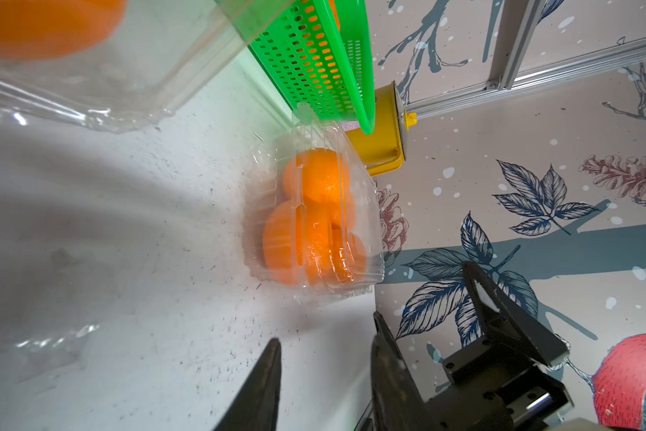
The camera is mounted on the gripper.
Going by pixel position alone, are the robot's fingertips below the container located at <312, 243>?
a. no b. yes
b
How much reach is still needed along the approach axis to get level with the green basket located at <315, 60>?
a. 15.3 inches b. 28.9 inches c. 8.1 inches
c
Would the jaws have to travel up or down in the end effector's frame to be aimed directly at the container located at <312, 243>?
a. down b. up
a
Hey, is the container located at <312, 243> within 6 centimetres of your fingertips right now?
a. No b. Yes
a
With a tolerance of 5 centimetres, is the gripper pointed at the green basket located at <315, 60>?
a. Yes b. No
b
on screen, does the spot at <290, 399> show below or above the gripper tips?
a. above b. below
b
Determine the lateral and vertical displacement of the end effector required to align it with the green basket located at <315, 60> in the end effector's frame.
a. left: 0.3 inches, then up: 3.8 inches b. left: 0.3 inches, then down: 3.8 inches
a
